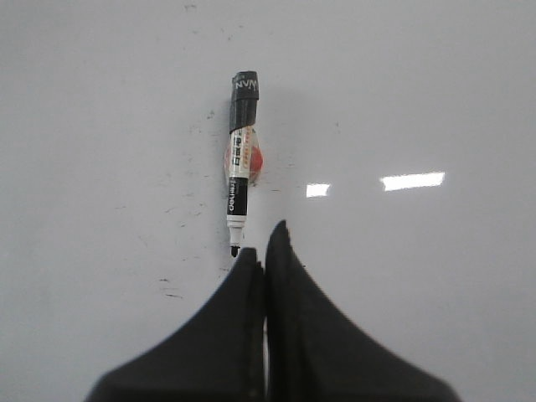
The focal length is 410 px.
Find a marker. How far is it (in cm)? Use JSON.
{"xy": [244, 98], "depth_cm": 30.6}
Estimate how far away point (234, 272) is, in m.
0.094
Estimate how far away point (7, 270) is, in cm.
33.3
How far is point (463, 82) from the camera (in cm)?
33.2
